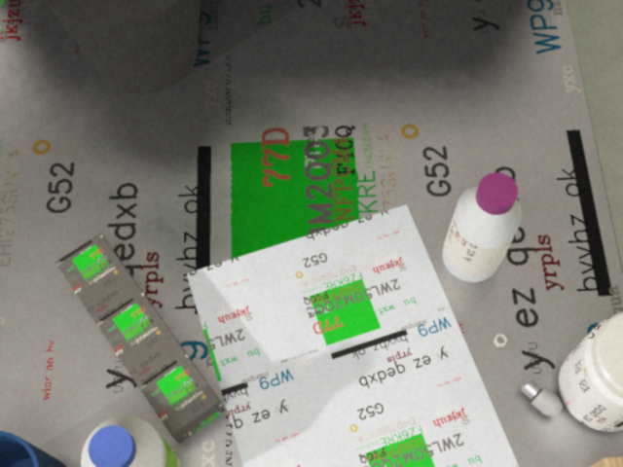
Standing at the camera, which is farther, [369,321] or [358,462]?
[369,321]

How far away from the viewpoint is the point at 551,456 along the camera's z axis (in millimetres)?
682

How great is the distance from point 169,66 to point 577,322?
43.8 centimetres

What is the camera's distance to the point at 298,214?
2.541 feet

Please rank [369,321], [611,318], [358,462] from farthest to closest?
[369,321]
[358,462]
[611,318]

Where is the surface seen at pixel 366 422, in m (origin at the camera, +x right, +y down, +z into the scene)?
(0.045, 0.156, 0.695)

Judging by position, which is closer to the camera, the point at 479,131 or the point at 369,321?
the point at 369,321

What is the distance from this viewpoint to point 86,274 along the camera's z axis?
713 mm

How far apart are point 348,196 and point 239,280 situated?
0.128 meters

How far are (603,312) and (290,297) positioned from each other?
0.891 feet

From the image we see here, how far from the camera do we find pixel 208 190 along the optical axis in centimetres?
78.6

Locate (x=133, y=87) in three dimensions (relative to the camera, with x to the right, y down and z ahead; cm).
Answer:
(-17.2, -14.2, 81.7)

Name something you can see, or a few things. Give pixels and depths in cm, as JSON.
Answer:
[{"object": "plug", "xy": [542, 398], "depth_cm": 68.4}, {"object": "bottle", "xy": [482, 228], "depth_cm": 65.8}]

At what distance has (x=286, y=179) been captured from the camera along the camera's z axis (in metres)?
0.790

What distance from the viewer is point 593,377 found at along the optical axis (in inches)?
24.52

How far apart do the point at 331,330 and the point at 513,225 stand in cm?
18.0

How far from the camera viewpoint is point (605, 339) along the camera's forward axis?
61.5cm

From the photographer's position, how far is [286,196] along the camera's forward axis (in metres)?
0.783
